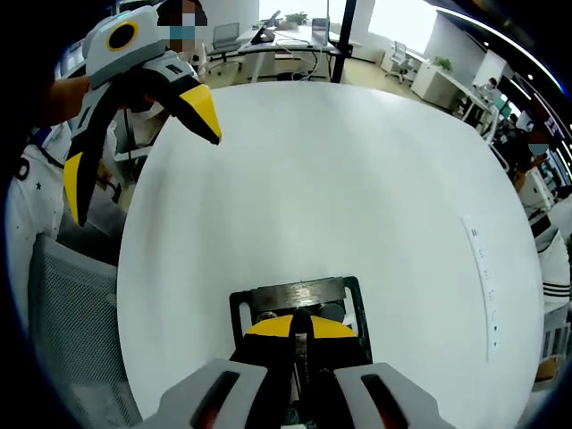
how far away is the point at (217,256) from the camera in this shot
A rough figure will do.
Its depth is about 0.20m.
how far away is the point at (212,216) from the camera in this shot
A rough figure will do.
Its depth is about 0.22m.
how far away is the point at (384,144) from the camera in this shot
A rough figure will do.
Its depth is about 0.31m.
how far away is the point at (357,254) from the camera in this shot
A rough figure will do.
Its depth is about 0.22m.
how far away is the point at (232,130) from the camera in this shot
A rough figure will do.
Its depth is about 0.30m.
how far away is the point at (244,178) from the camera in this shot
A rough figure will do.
Its depth is about 0.25m.
